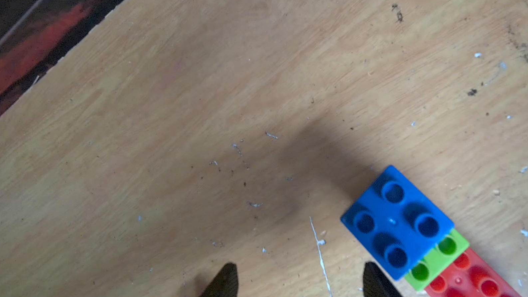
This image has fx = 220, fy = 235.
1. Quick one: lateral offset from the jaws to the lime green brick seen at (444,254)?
6.6 cm to the right.
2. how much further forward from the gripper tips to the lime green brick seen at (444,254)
0.6 cm.
